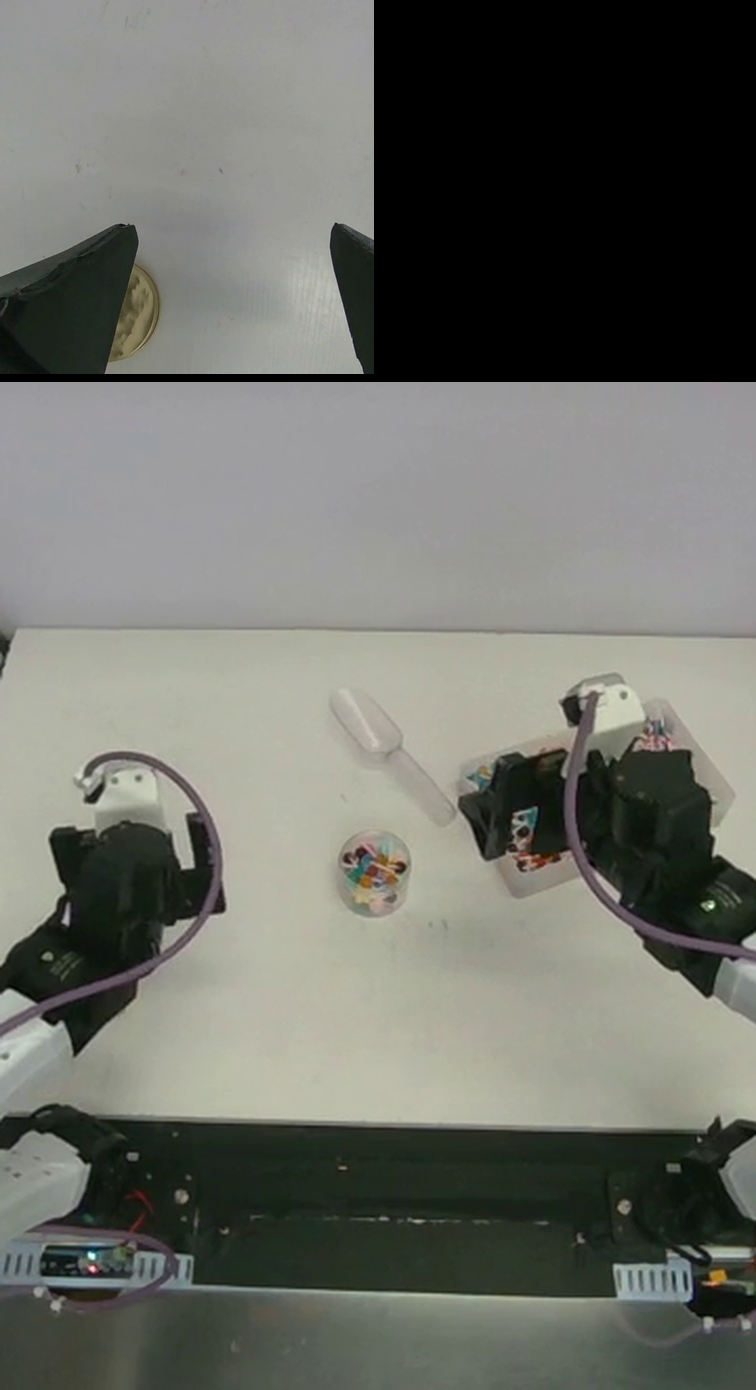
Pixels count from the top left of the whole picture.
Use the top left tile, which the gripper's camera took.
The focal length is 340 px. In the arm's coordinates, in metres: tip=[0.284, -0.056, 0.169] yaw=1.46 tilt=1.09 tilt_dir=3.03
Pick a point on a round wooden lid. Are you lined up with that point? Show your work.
Round wooden lid: at (136, 312)
Where the gripper would land if lowered straight down: (231, 248)
Offset right in the image: about -0.081 m
Offset up in the image: about -0.055 m
Image right, in the arm's axes = (cos(yaw), sin(yaw)) = (cos(1.46), sin(1.46)) = (0.111, 0.994)
Image up, in the arm's axes = (-sin(yaw), cos(yaw)) = (-0.994, 0.111)
Move = offset right * image right + offset up * image up = -0.081 * (0.111, 0.994) + (-0.055) * (-0.994, 0.111) = (0.046, -0.087) m
Goal = tip + move = (0.284, -0.056) + (0.046, -0.087) = (0.330, -0.143) m
Length of the move = sqrt(0.046^2 + (-0.087)^2) = 0.098 m
Lined up (within 0.02 m)? 0.098 >= 0.02, so no
